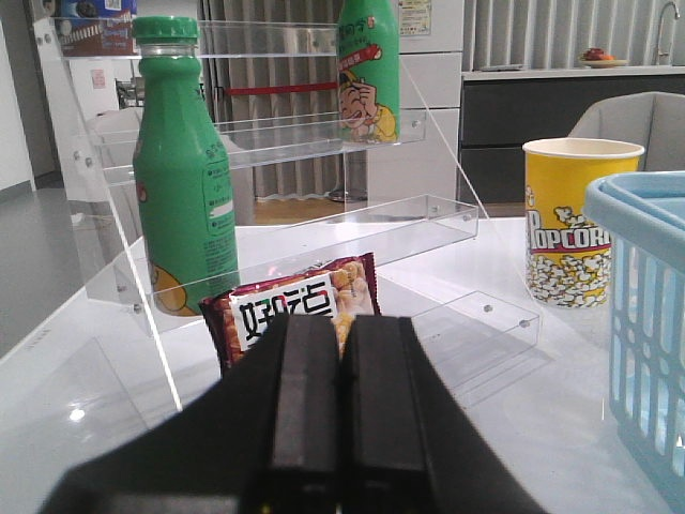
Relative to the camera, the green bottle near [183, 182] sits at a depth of 35.5 cm.
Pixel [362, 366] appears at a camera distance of 9.1 cm.
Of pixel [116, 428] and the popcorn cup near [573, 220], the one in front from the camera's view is pixel [116, 428].
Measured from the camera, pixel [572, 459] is 37.6 cm away.
